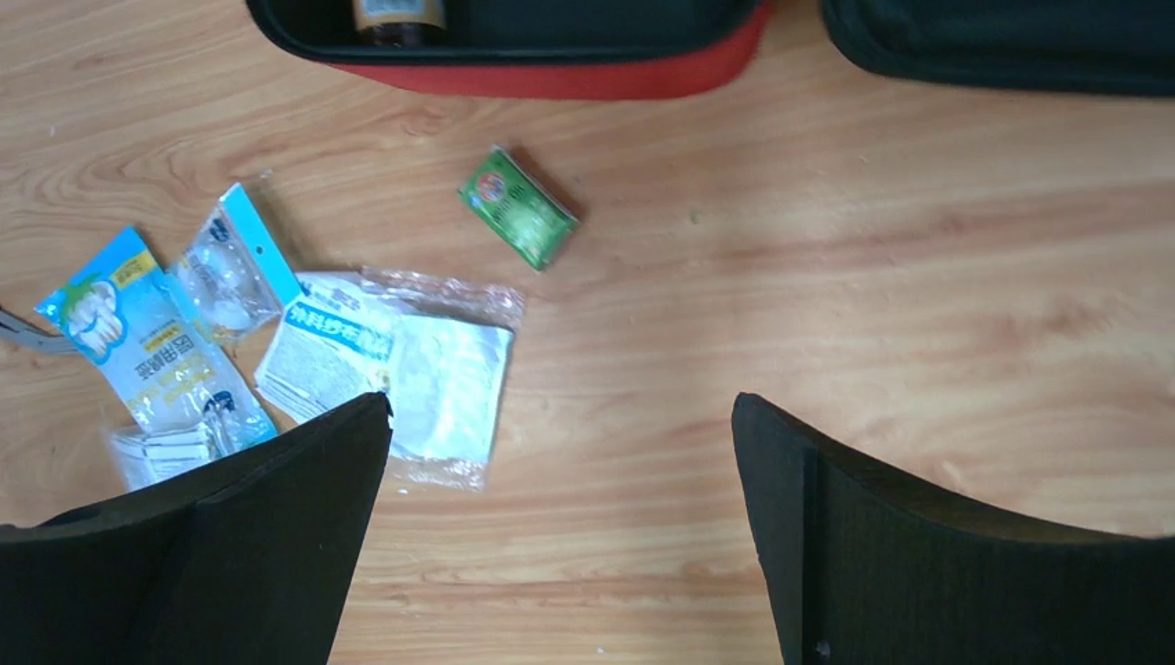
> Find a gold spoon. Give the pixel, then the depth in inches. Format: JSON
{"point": null, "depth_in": null}
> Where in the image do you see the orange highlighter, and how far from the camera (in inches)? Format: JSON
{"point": null, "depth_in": null}
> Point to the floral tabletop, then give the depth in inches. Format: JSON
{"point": null, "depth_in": null}
